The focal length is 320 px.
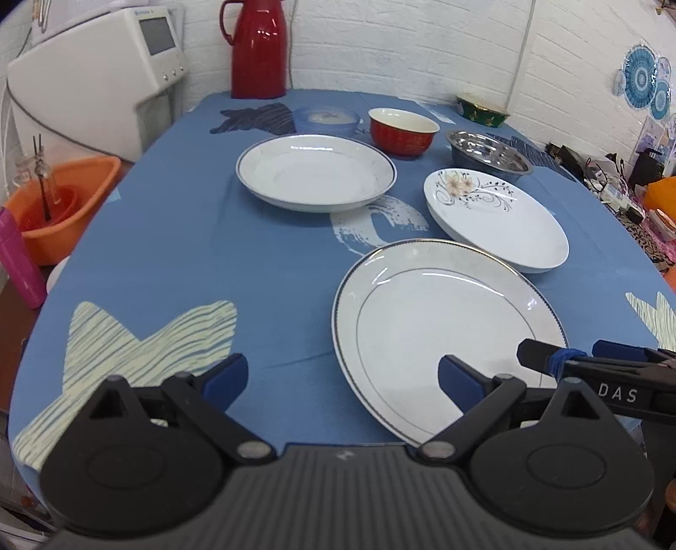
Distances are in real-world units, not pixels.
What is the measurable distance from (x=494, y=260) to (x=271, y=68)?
65.4 centimetres

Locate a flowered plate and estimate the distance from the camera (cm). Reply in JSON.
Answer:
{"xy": [502, 220], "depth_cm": 34.9}

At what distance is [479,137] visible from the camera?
45.5 cm

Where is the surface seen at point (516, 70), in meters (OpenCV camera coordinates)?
(0.522, -0.658, 0.716)

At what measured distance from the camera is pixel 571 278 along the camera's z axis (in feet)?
0.983

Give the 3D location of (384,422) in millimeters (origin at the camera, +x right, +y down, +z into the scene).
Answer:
(18, 71, 148)

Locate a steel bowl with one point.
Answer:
(487, 156)

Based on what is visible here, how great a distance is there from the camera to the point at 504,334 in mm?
222

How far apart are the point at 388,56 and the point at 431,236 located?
2.220ft

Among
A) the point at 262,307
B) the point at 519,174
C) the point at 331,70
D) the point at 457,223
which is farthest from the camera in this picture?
the point at 331,70

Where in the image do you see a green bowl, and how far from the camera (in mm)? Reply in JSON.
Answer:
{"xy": [482, 110], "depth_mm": 678}

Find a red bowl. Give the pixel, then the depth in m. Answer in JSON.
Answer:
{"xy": [403, 131], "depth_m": 0.386}

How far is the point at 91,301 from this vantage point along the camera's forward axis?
20.0cm

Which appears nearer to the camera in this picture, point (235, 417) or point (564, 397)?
point (564, 397)

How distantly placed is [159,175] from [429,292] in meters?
0.362

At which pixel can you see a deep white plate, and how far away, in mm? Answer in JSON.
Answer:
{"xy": [314, 171], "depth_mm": 359}

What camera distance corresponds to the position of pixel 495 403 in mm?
77

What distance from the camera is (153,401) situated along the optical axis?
79 mm

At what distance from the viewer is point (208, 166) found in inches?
14.37

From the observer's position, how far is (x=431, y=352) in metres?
0.208

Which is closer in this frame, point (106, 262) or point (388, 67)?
point (106, 262)

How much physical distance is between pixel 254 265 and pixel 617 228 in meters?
0.625

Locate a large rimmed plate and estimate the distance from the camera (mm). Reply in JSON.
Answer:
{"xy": [444, 321], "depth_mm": 227}
